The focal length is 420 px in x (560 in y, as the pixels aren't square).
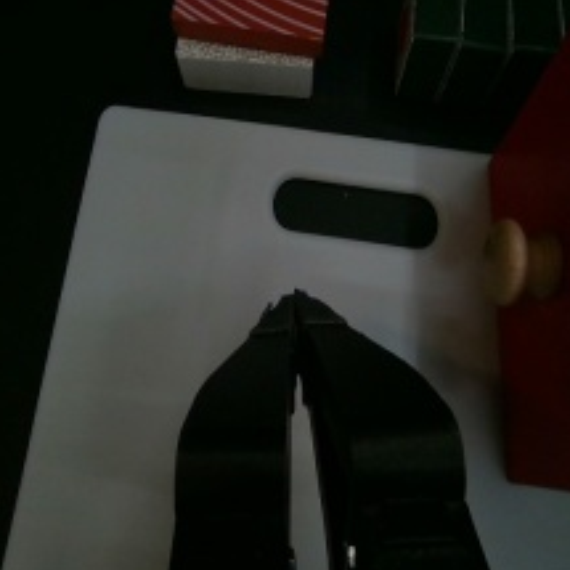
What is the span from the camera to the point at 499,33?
0.20 meters

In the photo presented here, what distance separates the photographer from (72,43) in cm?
24.0

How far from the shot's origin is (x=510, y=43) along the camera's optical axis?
0.639 ft

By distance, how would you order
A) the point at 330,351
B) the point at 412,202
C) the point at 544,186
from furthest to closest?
the point at 412,202
the point at 544,186
the point at 330,351

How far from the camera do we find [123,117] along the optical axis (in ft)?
0.74

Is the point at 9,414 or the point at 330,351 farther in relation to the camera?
the point at 9,414

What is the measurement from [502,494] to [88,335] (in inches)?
7.48

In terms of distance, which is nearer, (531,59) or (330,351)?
(330,351)

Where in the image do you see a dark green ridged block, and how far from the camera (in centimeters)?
(486,1), 20.1 centimeters

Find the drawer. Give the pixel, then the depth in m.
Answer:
(566, 245), 0.143 m

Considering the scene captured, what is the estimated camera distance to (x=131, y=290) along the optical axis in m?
0.20

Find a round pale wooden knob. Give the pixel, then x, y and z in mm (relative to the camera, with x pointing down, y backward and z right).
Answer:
[518, 255], at (-8, -147, 81)

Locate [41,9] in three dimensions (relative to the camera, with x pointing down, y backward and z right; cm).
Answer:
(-12.8, -24.7, -15.1)

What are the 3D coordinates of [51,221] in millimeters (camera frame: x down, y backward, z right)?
(-25, -209, -120)

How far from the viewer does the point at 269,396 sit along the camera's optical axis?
0.09 meters

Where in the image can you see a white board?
[186, 324]

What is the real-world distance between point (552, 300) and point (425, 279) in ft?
0.19

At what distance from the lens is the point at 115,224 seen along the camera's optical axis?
20.8cm

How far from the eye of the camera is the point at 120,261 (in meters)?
0.20

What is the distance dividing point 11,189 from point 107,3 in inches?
4.11

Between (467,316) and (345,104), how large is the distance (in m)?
0.10
